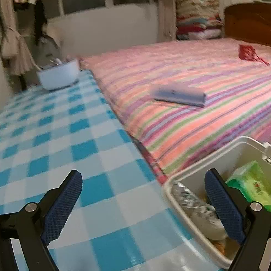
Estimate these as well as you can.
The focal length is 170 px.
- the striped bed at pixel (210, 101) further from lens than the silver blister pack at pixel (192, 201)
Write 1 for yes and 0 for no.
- 1
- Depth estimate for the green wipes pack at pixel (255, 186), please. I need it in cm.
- about 25.9 cm
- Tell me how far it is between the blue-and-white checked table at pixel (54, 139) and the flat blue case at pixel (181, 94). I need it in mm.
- about 347 mm
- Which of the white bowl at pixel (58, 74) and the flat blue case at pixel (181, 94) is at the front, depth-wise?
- the flat blue case
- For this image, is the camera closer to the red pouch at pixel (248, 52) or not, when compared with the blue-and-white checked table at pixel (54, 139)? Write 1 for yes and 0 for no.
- 0
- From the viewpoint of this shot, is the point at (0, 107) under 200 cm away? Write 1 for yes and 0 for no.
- 1
